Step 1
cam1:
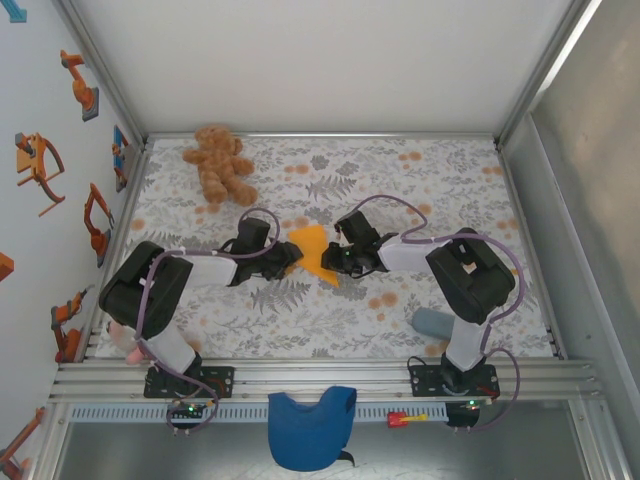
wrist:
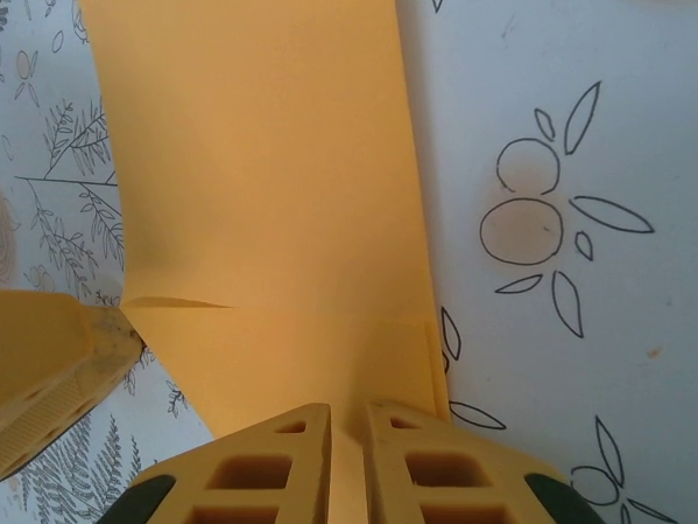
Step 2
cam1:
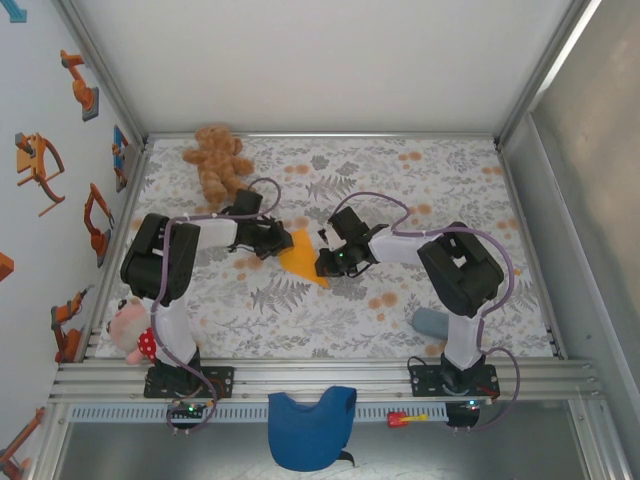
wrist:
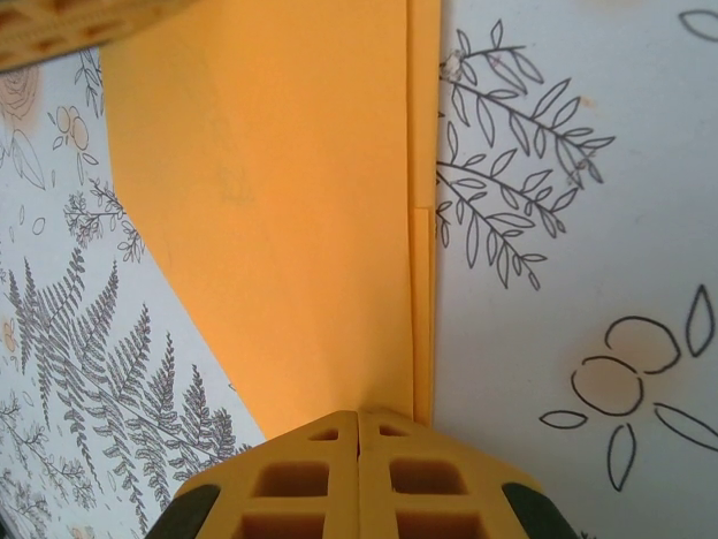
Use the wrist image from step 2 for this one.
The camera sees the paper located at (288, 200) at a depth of 3.6 inches.
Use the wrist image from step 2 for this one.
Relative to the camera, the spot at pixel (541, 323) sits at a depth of 2.8 inches.
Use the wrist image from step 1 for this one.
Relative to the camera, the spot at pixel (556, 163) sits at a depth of 2.7 inches.
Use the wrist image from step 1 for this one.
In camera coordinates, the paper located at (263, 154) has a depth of 3.8 inches.
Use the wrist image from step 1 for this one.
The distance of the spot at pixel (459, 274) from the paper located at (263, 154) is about 1.9 inches.
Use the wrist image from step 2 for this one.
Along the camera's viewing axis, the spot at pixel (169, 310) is 5.0 inches out.
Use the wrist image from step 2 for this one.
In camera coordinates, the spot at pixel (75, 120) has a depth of 5.4 inches.
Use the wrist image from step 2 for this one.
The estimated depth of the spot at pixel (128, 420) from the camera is 6.1 inches.
